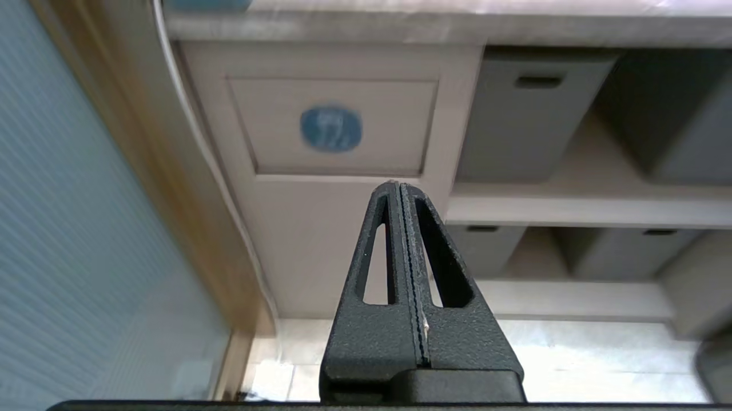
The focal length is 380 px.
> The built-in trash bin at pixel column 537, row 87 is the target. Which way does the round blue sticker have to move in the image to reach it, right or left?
right
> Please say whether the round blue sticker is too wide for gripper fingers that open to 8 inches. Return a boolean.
False
